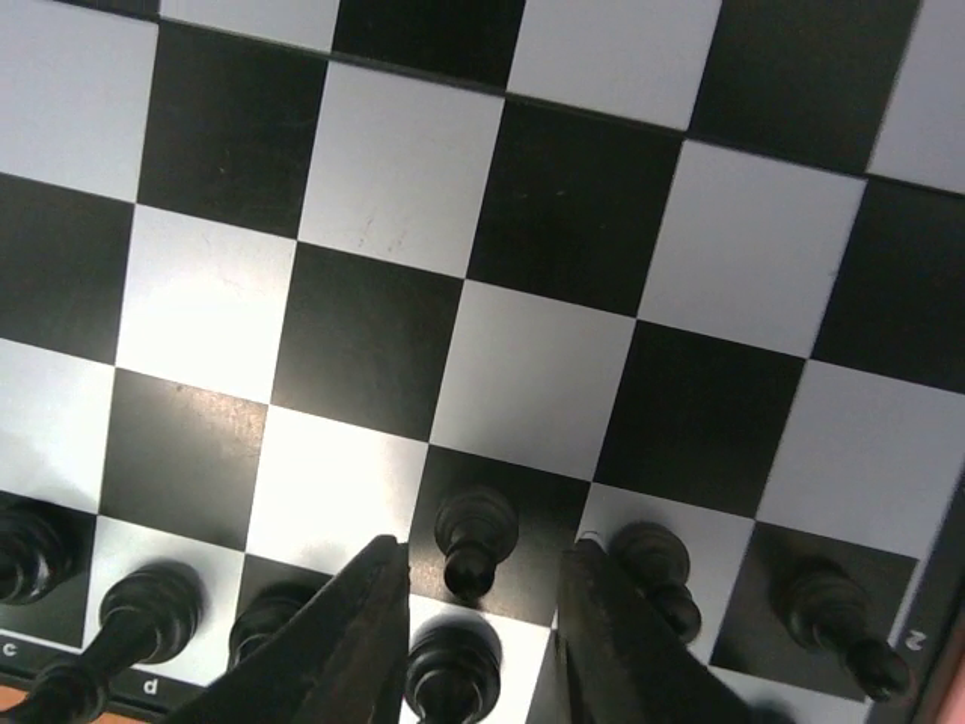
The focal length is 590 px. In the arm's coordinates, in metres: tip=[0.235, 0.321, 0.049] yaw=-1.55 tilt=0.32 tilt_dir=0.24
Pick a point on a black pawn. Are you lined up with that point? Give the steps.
Black pawn: at (477, 524)
Where the gripper would land: (489, 570)
Gap right in the picture ≈ -0.003 m
Gap up in the picture ≈ 0.004 m
Picture right, in the arm's axes = (cos(yaw), sin(yaw)) = (cos(-1.55), sin(-1.55)) = (0.021, -1.000)
Picture up, in the arm's axes = (-sin(yaw), cos(yaw)) = (1.000, 0.021)
Move = gap right × picture right + gap up × picture up = -0.003 × (0.021, -1.000) + 0.004 × (1.000, 0.021) = (0.004, 0.003) m
Target = tip + move = (0.235, 0.321) + (0.004, 0.003) = (0.239, 0.324) m
Length of the move = √(0.004² + 0.003²) = 0.005 m
Lined up (within 0.02 m)? 0.005 < 0.02, so yes
